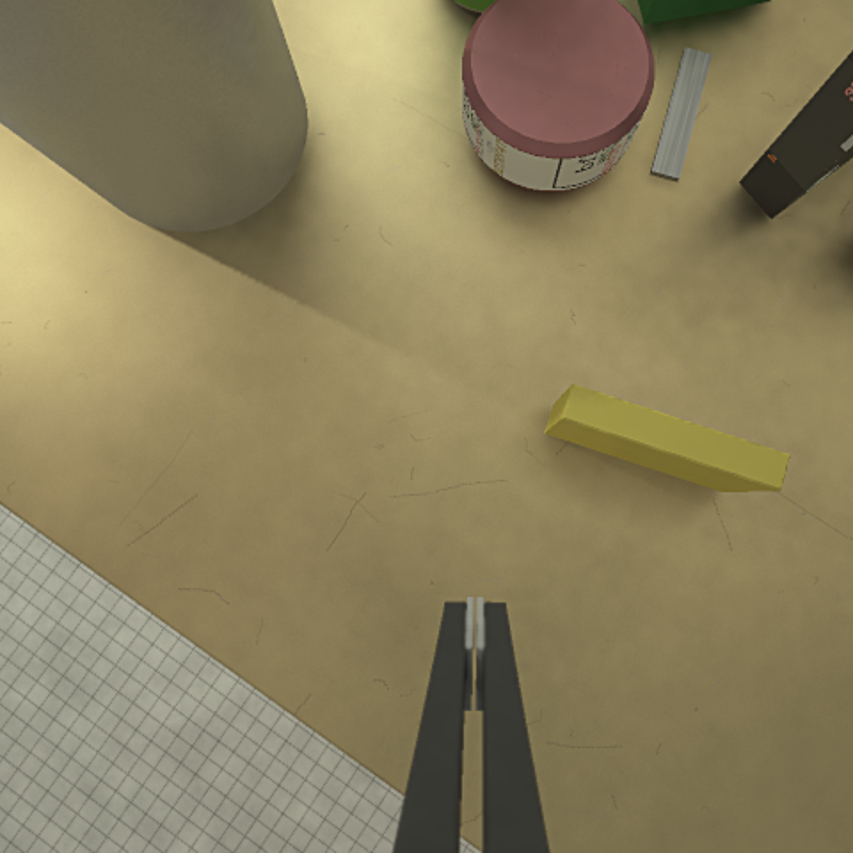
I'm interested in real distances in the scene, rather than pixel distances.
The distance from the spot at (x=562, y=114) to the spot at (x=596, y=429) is 13.7 cm.
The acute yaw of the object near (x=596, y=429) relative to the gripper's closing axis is 17 degrees.
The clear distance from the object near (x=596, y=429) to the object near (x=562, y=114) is 10.2 cm.
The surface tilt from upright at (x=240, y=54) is 3 degrees.
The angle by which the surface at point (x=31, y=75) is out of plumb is 3 degrees.
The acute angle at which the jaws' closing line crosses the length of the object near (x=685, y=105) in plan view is 75 degrees.
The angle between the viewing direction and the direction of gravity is 8 degrees.
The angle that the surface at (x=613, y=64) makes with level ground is 0 degrees.
